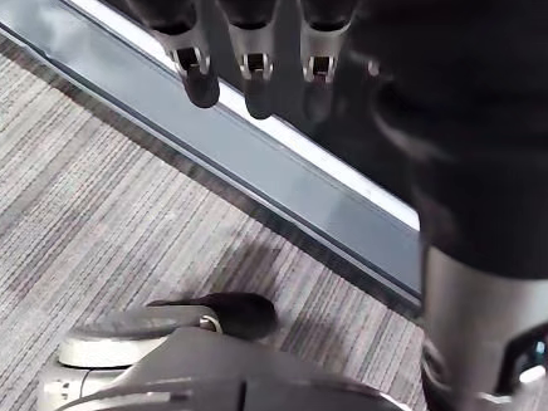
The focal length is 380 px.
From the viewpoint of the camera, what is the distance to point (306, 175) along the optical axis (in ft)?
1.52

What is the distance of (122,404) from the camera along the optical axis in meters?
0.12

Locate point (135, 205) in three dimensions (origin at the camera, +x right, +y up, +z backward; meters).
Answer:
(-0.200, 0.000, -0.568)

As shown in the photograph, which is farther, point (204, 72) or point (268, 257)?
point (268, 257)

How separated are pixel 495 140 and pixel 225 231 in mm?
532

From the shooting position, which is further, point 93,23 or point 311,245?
point 311,245

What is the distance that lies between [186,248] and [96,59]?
268 millimetres

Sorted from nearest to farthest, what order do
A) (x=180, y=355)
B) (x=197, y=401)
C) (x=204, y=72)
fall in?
(x=197, y=401), (x=204, y=72), (x=180, y=355)

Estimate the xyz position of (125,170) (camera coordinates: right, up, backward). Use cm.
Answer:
(-21.9, 5.2, -58.0)

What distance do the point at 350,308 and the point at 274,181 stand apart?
241 mm

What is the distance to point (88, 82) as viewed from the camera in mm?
472

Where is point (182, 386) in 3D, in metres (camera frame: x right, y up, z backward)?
(-0.031, -0.062, -0.134)

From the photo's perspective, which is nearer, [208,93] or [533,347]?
[533,347]

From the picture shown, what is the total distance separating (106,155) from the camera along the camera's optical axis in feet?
1.91

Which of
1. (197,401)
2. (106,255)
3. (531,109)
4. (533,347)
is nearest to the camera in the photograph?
(531,109)

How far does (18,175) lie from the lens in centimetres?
56.0

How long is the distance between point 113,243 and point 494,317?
21.61 inches

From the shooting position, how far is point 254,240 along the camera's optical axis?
0.58m

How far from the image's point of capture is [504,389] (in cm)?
8.3

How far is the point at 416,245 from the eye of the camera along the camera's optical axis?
45.5cm

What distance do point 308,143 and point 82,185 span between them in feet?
1.10

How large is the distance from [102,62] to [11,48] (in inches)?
9.48

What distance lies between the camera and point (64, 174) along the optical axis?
56.8cm
